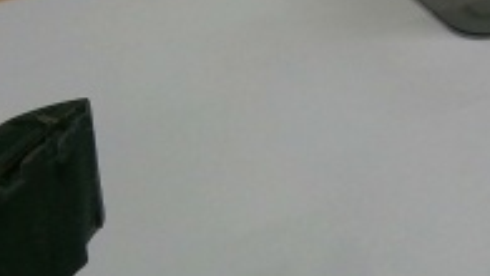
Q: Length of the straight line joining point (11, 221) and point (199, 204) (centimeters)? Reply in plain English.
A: Around 16.1cm.
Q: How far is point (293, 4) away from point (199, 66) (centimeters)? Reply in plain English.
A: It comes to 8.1cm.
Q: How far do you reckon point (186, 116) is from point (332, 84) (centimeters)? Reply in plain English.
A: Somewhere around 7.3cm.
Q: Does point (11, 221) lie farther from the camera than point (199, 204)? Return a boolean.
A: false
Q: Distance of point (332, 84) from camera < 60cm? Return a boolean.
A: true
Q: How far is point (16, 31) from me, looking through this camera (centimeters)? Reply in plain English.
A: Estimated at 37.0cm.
